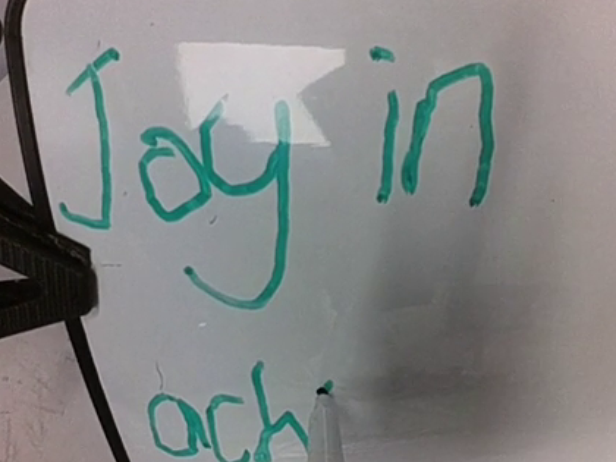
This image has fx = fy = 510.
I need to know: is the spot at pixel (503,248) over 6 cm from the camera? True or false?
True
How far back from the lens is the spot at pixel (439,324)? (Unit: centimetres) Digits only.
13.0
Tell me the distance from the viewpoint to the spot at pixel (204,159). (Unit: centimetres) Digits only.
12.3
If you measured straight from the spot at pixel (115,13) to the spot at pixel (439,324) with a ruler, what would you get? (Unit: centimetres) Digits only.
11.6
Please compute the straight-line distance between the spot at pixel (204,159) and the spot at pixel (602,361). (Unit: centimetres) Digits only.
12.5
